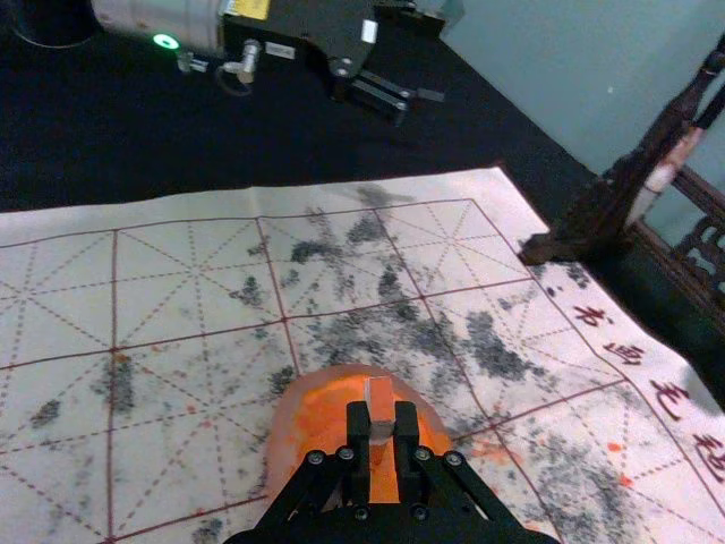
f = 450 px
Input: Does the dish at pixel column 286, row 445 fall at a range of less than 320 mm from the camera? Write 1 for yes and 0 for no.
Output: 1
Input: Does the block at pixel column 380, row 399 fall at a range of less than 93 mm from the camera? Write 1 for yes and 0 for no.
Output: 0
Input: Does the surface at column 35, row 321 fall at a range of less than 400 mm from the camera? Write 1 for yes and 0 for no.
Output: 1
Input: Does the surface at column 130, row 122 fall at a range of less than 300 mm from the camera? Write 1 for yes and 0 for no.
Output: 0
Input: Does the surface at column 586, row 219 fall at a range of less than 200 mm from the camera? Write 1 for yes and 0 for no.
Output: 0
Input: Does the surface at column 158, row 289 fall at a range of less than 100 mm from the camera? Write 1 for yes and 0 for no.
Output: 0
